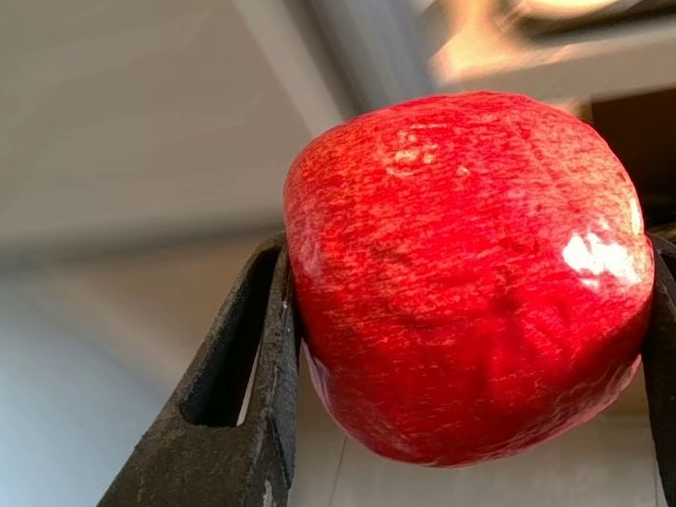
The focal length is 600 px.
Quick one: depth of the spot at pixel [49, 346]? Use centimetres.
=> About 77.1 centimetres
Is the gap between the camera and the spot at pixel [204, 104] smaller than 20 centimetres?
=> No
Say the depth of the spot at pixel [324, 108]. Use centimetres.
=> About 35.7 centimetres
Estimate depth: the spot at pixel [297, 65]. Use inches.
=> About 13.3 inches
